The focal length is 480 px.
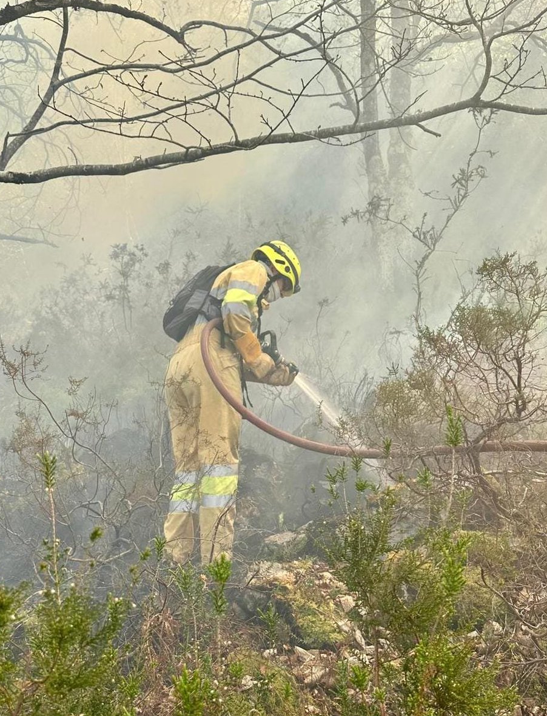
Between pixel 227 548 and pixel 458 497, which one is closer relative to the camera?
pixel 458 497

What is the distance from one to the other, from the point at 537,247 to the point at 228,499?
362 inches

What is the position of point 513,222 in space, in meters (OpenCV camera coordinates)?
(6.34, -3.58, 12.60)

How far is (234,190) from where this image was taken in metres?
17.8

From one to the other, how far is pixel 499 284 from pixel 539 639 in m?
1.77

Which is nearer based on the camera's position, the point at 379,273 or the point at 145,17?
the point at 145,17

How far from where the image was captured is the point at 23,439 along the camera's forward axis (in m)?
4.60

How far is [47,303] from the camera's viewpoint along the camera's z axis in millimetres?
17307

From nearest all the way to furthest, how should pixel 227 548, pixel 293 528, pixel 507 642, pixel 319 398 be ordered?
pixel 507 642 → pixel 227 548 → pixel 293 528 → pixel 319 398

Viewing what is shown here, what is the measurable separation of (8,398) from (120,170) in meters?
11.3

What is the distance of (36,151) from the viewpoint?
22.6m

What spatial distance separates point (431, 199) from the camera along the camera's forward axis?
49.1 feet

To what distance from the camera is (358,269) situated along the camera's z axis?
11494 mm

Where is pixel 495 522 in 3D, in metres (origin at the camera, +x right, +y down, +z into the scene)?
(1.33, 0.99, 2.85)

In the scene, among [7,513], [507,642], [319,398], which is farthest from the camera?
[319,398]

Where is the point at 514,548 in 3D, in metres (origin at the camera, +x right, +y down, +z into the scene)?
(1.21, 0.95, 2.39)

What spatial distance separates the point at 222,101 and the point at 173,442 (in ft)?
41.9

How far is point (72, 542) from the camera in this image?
520 cm

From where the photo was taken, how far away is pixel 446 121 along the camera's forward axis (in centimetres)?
1658

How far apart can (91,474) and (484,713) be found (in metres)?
6.72

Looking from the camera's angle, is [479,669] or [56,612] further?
[479,669]

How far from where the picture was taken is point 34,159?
22.4 meters

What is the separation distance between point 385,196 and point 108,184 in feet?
54.2
